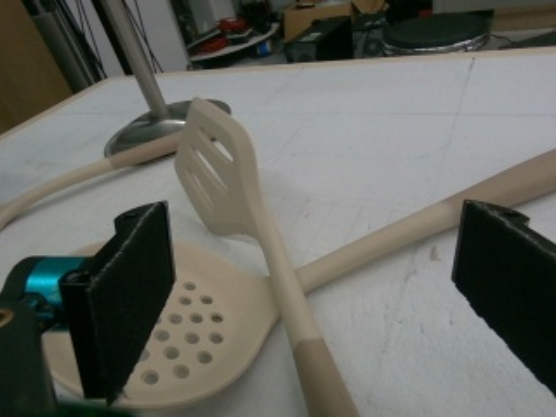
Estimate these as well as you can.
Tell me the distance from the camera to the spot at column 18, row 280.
0.073m

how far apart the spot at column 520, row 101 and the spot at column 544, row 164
0.121m

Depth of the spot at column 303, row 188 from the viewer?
0.281m

